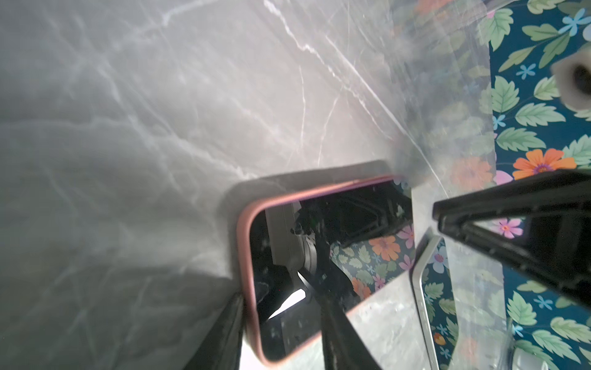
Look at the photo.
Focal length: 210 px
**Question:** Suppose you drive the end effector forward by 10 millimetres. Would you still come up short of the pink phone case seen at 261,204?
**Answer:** yes

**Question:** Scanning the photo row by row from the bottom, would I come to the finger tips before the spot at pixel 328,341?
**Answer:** no

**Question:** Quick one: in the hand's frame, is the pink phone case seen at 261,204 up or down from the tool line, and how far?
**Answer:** up: 38 millimetres

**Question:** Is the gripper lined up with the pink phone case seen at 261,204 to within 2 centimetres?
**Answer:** no

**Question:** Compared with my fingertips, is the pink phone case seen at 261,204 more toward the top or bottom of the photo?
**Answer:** top

